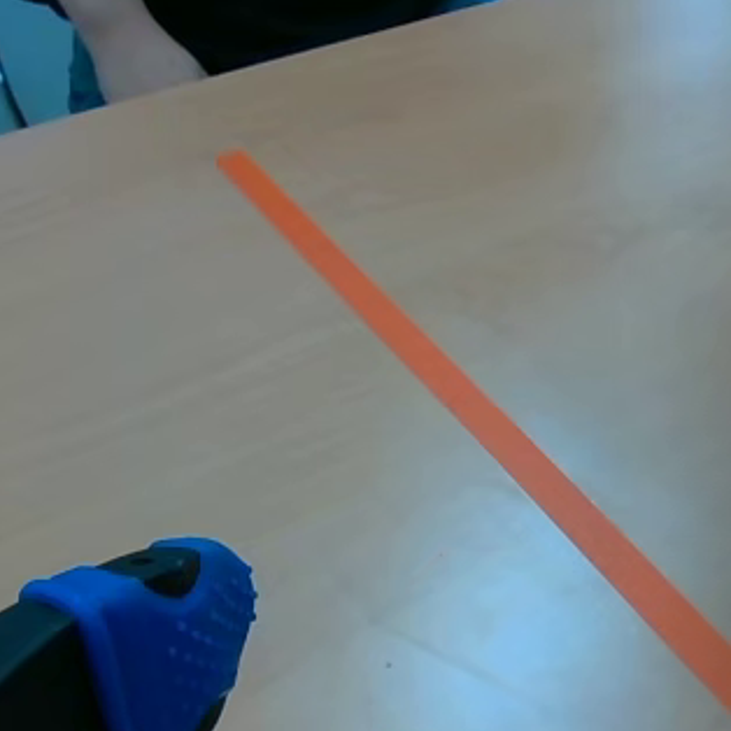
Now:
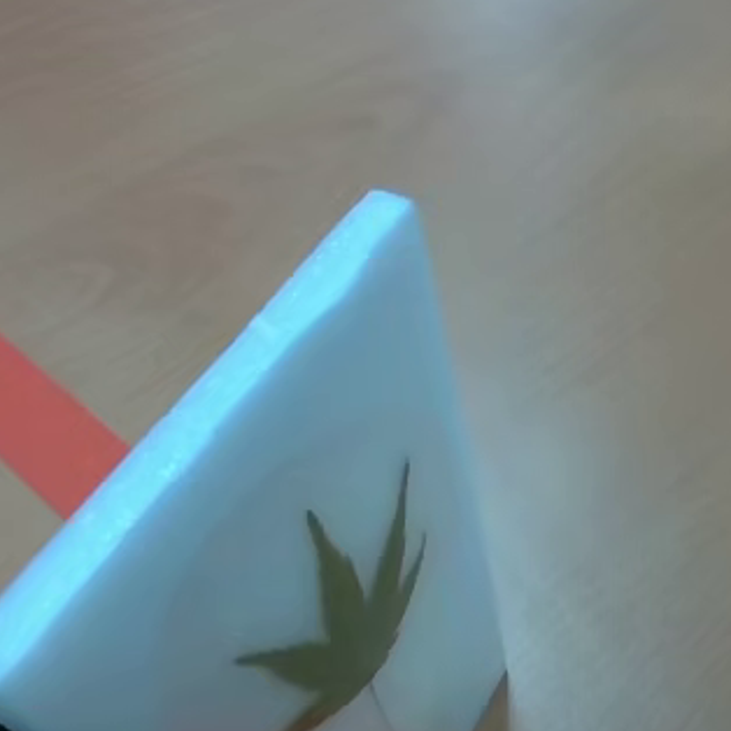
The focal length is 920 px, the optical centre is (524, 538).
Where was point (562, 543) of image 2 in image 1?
[650, 450]
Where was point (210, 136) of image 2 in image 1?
[511, 239]
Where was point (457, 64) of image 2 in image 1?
[642, 220]
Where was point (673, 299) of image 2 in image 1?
[724, 360]
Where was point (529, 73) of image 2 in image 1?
[679, 232]
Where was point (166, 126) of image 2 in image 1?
[489, 230]
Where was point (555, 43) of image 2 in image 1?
[696, 217]
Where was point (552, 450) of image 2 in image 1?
[654, 414]
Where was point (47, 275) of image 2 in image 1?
[432, 296]
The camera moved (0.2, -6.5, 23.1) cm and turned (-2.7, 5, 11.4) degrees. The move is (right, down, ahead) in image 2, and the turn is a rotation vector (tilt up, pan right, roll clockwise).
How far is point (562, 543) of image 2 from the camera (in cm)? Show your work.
Match in image 1: (650, 450)
Lens distortion: small
With the camera's turn undone = (650, 450) rotated by (2.7, -5, -11.4) degrees = (546, 392)
Disparity in y = 392 - 543 = -151 px
Pixels from centre = 392 - 538 = -146 px
Depth = (focal length × move down - pixels from centre × move ahead) / disparity = (920 × (-6.5) - (-146) × 23.1) / (-151) = (-5980 - (-3372.6)) / (-151) = -2607.4 / (-151) = 17.3 cm
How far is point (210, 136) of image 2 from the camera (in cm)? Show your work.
Match in image 1: (511, 239)
Lens distortion: small
With the camera's turn undone = (511, 239) rotated by (2.7, -5, -11.4) degrees = (365, 205)
Disparity in x = 365 - 210 = 155 px
Pixels from centre = 365 - 524 = -159 px
Depth = (focal length × move right - pixels from centre × move ahead) / disparity = (920 × 0.2 - (-159) × 23.1) / 155 = (184 - (-3672.9)) / 155 = 3856.9 / 155 = 24.9 cm
